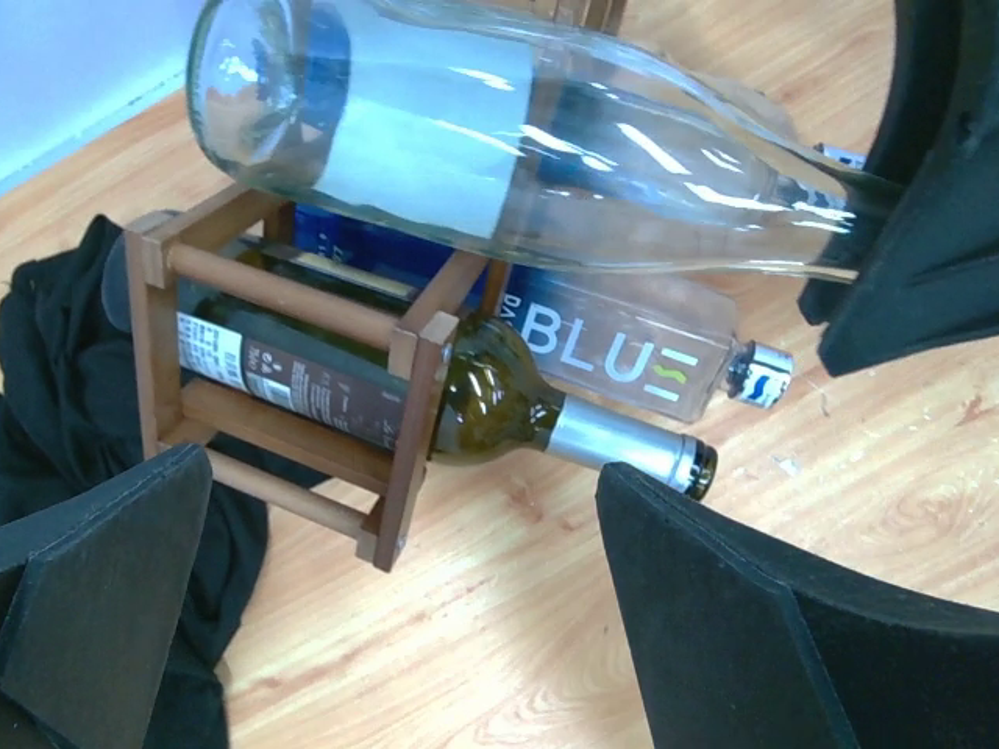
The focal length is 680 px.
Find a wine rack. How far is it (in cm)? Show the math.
Location: (174, 242)
Edges: (131, 293), (436, 413)
Size in the image = sqrt((436 - 131)**2 + (413 - 293)**2) = 328 px
Real size ~ 13.1 cm
Distance = focal length * real size / size in the image = 680 * 13.1 / 328 = 27.2 cm
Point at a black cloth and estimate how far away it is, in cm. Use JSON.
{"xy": [63, 409], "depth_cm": 44.0}
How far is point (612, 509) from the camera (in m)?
0.137
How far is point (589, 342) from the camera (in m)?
0.367
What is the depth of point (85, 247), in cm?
46.7
